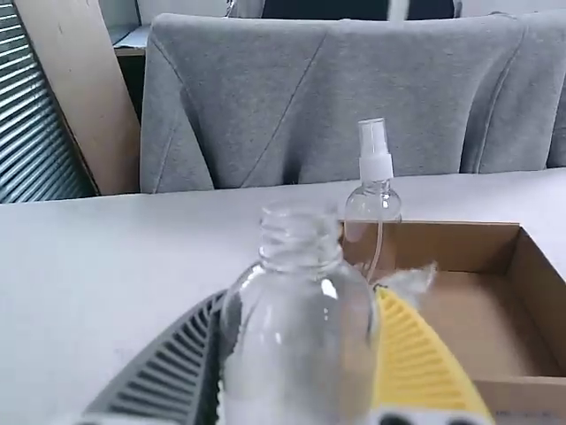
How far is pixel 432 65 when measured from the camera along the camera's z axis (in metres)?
0.429

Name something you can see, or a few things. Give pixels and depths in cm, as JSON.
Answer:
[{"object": "cardboard box", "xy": [495, 265], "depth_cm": 35.5}]

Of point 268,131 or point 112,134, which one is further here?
point 112,134

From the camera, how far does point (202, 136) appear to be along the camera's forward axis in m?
0.507

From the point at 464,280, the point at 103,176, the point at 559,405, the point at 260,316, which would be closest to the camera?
the point at 260,316

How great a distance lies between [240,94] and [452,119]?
0.252 meters

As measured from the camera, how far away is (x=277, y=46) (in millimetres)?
415

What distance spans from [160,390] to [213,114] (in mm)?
431

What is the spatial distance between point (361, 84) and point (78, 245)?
34.8cm

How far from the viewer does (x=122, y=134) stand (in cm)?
137.7

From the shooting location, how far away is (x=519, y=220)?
420 mm

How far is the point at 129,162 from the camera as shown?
56.31 inches

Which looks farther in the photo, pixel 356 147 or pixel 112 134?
pixel 112 134

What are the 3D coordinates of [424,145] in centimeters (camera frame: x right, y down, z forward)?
(17.3, -8.3, 49.6)

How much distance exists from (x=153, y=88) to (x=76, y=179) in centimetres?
81.9

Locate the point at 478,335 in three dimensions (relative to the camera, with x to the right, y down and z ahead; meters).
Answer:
(0.145, 0.092, 0.301)

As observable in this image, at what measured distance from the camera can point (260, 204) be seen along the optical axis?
1.519 ft

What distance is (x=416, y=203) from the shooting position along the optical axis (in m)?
0.464
